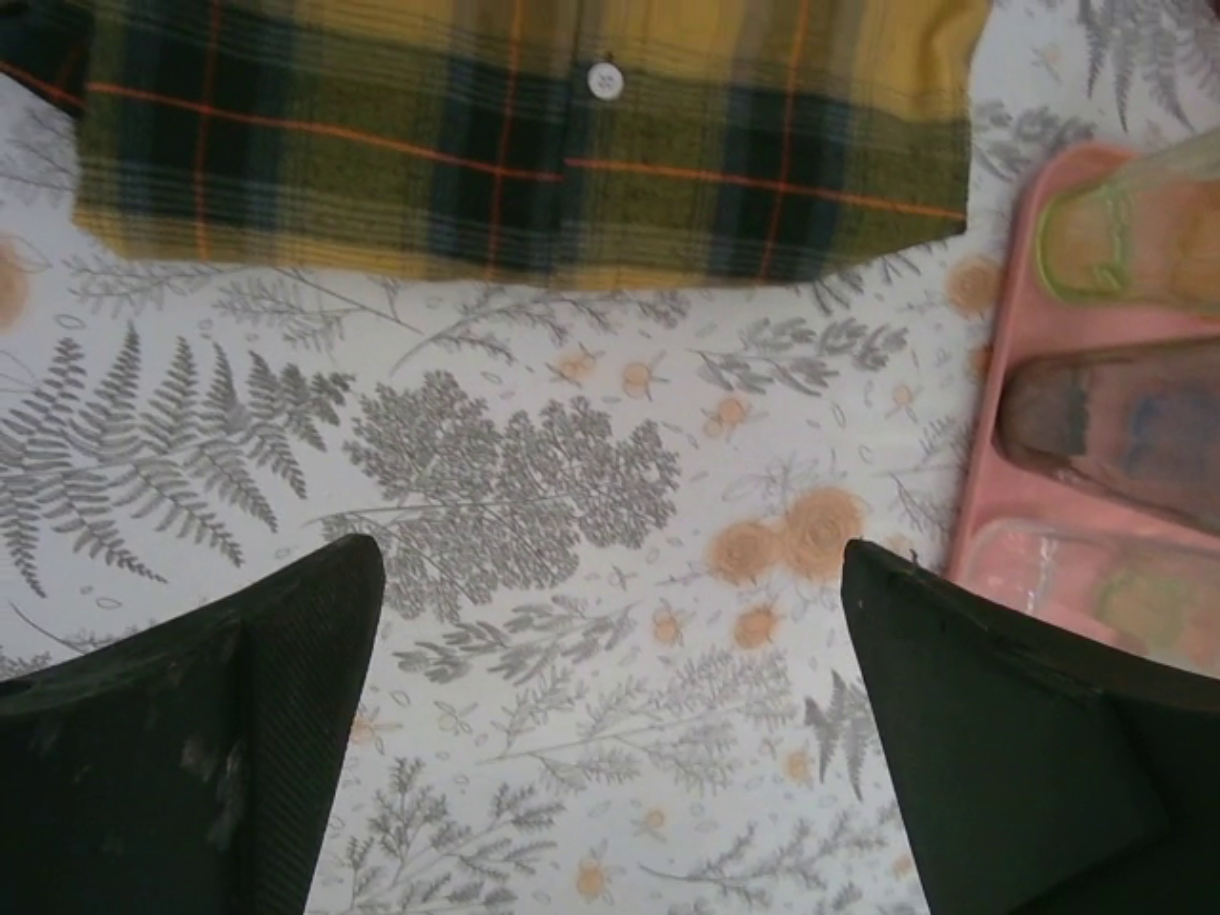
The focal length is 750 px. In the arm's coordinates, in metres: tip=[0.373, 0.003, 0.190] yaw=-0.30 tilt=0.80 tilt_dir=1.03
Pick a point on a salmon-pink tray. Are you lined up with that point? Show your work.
Salmon-pink tray: pixel (1036, 325)
Spot straight below the gripper: (515, 462)
Gap right in the picture ≈ 0.259 m
Gap up in the picture ≈ 0.062 m
Picture right, in the arm's axes = (cos(yaw), sin(yaw)) = (cos(-0.30), sin(-0.30)) = (0.955, -0.296)
Picture up, in the arm's axes = (-sin(yaw), cos(yaw)) = (0.296, 0.955)
Move = gap right * picture right + gap up * picture up = 0.259 * (0.955, -0.296) + 0.062 * (0.296, 0.955) = (0.266, -0.017) m
Goal = tip + move = (0.373, 0.003) + (0.266, -0.017) = (0.639, -0.014) m
Length of the move = sqrt(0.266^2 + (-0.017)^2) = 0.267 m
Lined up (within 0.02 m)? 0.267 >= 0.02, so no
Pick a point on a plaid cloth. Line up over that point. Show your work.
Plaid cloth: pixel (782, 142)
Spot straight below the gripper: (515, 462)
Gap right in the picture ≈ 0.101 m
Gap up in the picture ≈ 0.127 m
Picture right, in the arm's axes = (cos(yaw), sin(yaw)) = (cos(-0.30), sin(-0.30)) = (0.955, -0.296)
Picture up, in the arm's axes = (-sin(yaw), cos(yaw)) = (0.296, 0.955)
Move = gap right * picture right + gap up * picture up = 0.101 * (0.955, -0.296) + 0.127 * (0.296, 0.955) = (0.134, 0.091) m
Goal = tip + move = (0.373, 0.003) + (0.134, 0.091) = (0.507, 0.094) m
Length of the move = sqrt(0.134^2 + 0.091^2) = 0.162 m
Already lined up (within 0.02 m)? 0.162 >= 0.02, so no
